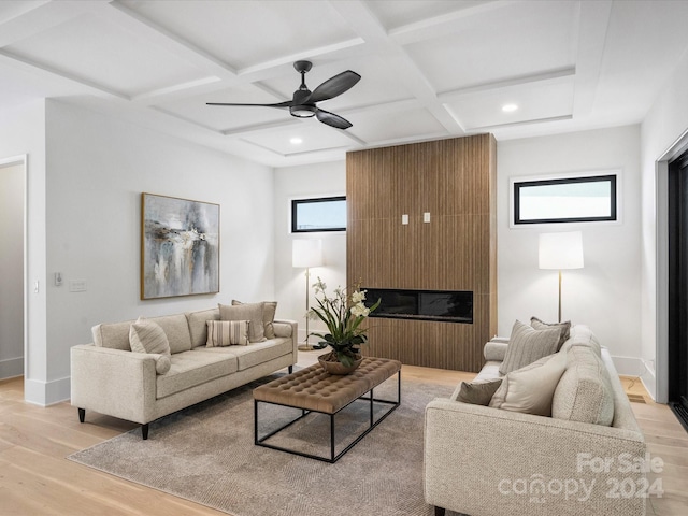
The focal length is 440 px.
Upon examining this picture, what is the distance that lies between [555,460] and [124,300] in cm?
427

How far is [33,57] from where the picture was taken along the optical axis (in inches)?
127

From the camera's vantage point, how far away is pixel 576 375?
6.39 feet

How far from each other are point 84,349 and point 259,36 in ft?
8.84

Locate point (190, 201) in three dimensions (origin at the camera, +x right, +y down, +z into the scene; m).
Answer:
(-1.88, -0.69, 5.46)

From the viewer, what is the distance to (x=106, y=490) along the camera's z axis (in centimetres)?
252

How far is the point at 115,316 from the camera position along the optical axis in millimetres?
4578

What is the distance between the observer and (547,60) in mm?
3336

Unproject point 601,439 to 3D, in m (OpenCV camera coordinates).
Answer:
(1.02, 0.72, 1.77)

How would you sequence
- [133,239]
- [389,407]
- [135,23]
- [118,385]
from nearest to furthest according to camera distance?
[135,23] < [118,385] < [389,407] < [133,239]

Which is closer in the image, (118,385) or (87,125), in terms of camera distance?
(118,385)

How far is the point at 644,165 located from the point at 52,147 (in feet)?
18.9

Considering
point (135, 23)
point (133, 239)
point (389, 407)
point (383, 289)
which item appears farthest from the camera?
point (383, 289)

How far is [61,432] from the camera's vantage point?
11.0 feet

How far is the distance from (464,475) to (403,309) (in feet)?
12.0

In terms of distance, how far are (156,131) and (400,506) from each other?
15.0ft

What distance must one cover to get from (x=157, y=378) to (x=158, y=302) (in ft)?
6.47

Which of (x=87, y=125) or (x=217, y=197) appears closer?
(x=87, y=125)

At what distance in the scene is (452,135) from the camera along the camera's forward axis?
5.26 m

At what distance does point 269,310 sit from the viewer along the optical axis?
16.1ft

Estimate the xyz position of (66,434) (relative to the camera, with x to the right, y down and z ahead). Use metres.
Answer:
(-2.06, 1.31, 3.30)

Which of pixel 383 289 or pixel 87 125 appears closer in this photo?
pixel 87 125

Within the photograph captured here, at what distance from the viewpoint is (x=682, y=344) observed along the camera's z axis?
151 inches
